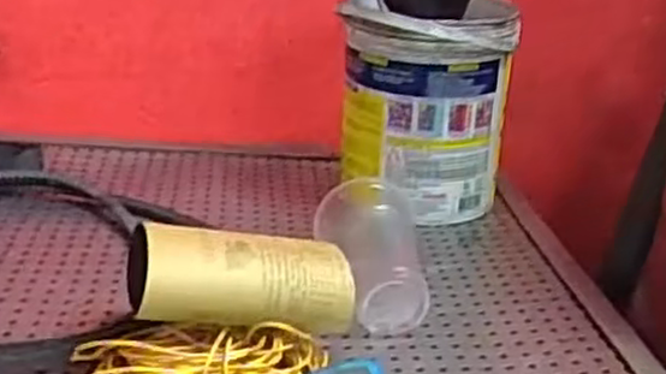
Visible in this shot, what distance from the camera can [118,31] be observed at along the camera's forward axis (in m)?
1.03

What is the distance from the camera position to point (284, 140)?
1.04m

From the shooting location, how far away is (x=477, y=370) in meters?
0.63

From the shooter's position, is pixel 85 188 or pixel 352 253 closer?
pixel 352 253

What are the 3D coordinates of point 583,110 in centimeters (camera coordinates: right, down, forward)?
(32.0, -9.8, 111.4)

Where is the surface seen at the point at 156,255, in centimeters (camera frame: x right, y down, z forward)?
(-11.1, 4.3, 55.5)

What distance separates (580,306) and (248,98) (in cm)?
49.0

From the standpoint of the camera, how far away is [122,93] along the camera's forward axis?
104.3cm

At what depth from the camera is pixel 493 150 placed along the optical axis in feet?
2.87

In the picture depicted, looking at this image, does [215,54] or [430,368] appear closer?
[430,368]

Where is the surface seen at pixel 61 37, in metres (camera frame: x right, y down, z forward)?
(-0.315, -0.173, 1.027)

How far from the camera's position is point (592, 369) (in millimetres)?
632

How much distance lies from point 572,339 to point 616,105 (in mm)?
489

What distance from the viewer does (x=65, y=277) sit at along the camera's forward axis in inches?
28.66

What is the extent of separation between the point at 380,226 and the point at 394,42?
0.638 feet

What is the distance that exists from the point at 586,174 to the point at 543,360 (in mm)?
513

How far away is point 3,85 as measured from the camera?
3.390ft

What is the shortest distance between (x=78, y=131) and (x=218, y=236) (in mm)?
523

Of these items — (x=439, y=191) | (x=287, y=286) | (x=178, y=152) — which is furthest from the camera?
(x=178, y=152)

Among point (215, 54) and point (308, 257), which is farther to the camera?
point (215, 54)

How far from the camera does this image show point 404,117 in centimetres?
83.2

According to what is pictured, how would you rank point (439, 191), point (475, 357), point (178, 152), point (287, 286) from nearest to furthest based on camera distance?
1. point (287, 286)
2. point (475, 357)
3. point (439, 191)
4. point (178, 152)

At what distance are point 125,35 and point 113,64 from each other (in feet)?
0.12
